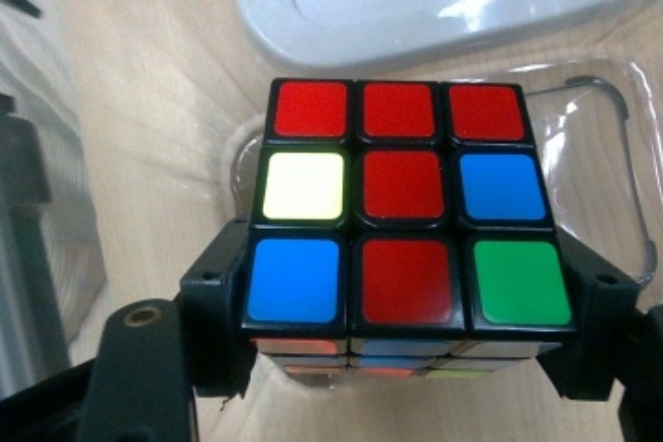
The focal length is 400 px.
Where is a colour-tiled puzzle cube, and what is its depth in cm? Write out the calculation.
Pixel: (404, 205)
Opposite edges: (251, 225), (553, 231)
Apparent span = √((553 - 251)² + (231 - 225)²) = 302 px
True span ≈ 5.9 cm
Distance from the camera = focal length × true span / apparent span = 400 × 5.9 / 302 = 7.8 cm
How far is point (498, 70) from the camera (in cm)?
18.2
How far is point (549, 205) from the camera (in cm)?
8.0
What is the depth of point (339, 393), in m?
0.18
